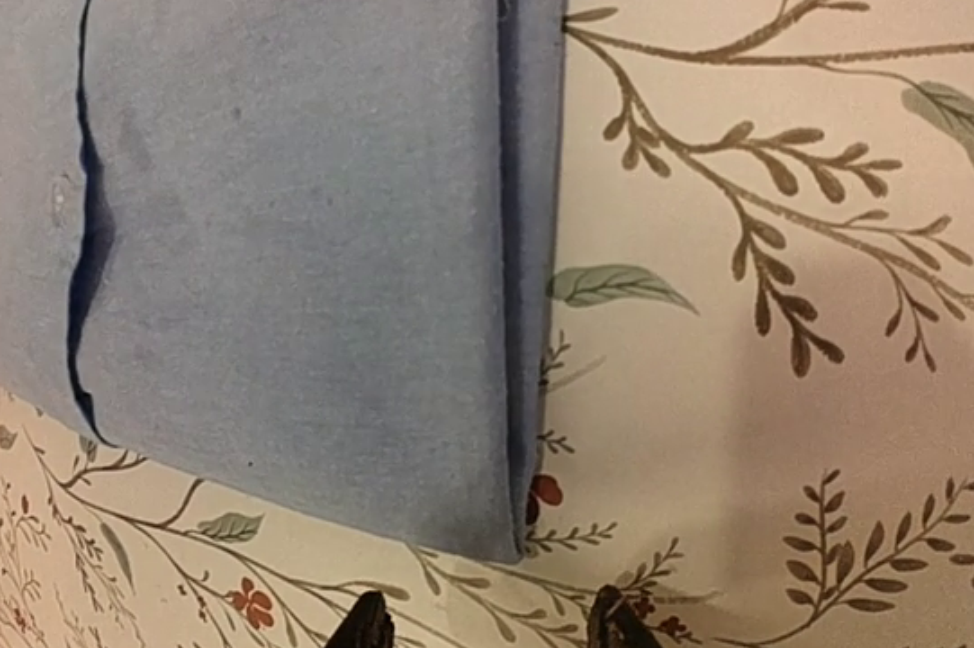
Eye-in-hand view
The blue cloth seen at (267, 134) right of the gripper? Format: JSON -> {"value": false}
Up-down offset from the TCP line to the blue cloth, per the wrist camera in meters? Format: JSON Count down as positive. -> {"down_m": -0.067}
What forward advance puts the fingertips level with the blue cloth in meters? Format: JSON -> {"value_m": 0.063}
